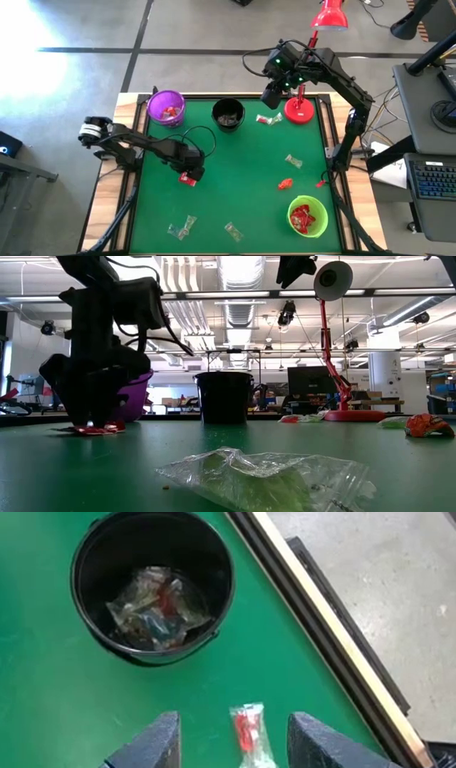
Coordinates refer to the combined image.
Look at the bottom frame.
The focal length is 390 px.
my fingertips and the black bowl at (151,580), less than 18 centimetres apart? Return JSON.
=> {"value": false}
